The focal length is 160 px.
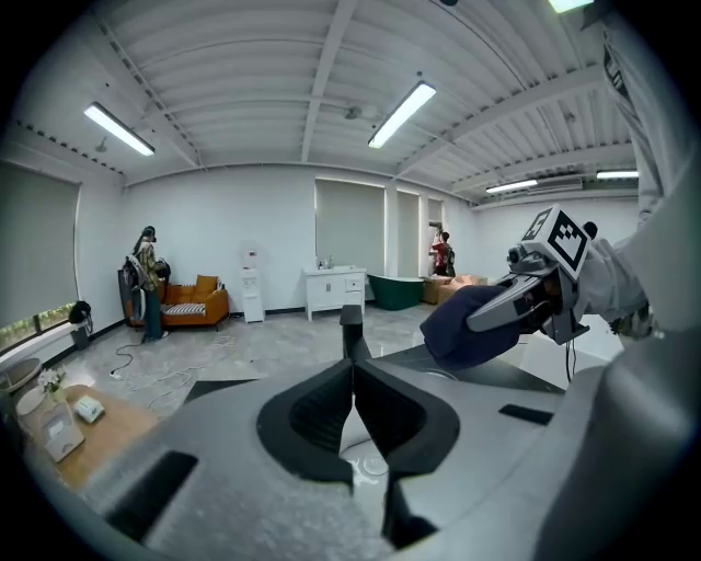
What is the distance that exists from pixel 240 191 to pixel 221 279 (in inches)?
60.00

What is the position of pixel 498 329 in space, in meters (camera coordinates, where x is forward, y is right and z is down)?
(0.144, 0.171, 0.057)

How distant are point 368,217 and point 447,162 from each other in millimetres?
1891

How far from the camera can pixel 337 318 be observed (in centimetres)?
259.5

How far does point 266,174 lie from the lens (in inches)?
93.77

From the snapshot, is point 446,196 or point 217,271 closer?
point 217,271

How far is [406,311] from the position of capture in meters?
2.81

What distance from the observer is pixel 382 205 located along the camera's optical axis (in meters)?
3.23

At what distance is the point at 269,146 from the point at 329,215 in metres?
1.54

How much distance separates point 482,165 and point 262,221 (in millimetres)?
4185

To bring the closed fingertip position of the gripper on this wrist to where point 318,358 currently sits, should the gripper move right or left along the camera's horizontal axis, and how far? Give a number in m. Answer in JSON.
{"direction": "left", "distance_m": 0.315}

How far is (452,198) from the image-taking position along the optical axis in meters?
3.72

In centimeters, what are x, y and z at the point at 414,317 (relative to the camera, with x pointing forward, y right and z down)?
(257.3, 108.8, 63.4)

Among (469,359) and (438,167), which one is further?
(438,167)

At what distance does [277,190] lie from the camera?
249.4 cm

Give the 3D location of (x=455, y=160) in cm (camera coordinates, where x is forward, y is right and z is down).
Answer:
(233.2, 196.0, -218.3)

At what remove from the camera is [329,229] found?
2.94 m

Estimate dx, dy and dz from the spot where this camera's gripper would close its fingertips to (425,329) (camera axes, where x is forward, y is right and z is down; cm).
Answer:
(7.5, 8.6, 0.8)

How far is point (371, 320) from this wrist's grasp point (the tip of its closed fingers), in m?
2.50

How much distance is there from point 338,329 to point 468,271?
4174 millimetres

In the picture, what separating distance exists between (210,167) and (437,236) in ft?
16.26

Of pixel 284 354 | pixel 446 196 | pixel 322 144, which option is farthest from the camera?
pixel 446 196

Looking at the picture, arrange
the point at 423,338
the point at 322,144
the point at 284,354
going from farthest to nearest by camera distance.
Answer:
the point at 322,144 → the point at 423,338 → the point at 284,354

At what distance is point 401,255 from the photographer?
3504mm

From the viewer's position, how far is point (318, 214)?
283.4 centimetres

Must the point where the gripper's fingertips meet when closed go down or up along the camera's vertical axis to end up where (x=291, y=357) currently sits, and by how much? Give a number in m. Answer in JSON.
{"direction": "down", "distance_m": 0.756}

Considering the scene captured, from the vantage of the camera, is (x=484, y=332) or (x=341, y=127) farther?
(x=341, y=127)
